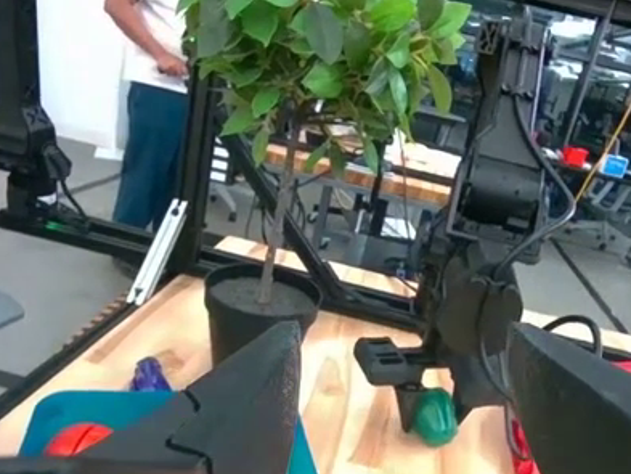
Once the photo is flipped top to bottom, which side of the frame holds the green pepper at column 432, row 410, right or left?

right

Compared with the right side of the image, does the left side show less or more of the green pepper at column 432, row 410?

less

